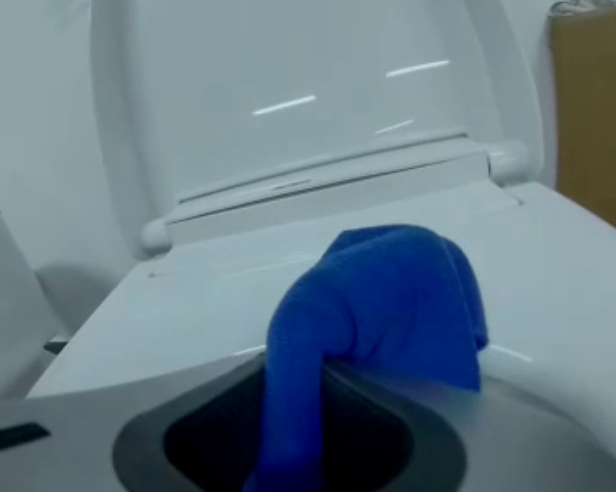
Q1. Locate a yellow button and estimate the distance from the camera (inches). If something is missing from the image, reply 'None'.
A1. None

